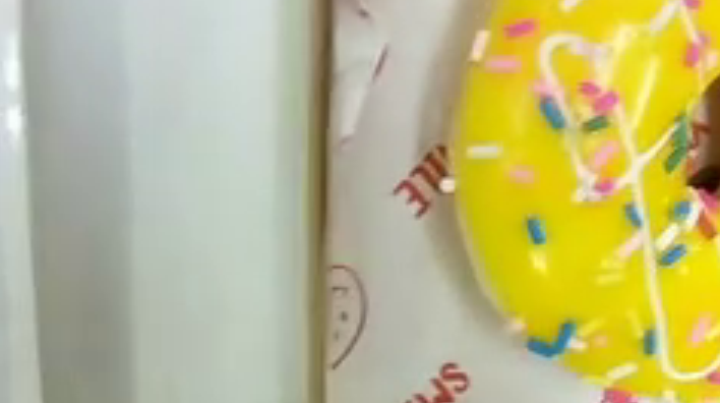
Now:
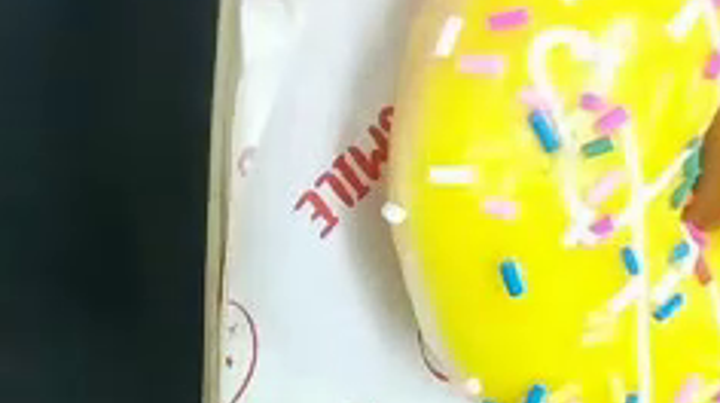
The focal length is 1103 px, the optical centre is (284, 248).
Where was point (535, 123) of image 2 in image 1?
moved
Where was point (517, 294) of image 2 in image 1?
moved
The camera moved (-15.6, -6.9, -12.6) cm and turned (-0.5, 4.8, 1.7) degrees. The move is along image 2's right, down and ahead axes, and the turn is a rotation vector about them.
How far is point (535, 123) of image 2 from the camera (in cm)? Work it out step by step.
Same point in image 1: it moved, so can't triangulate
Estimated depth: about 11.6 cm
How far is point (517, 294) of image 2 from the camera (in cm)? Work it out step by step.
Same point in image 1: it moved, so can't triangulate
Estimated depth: about 12.3 cm
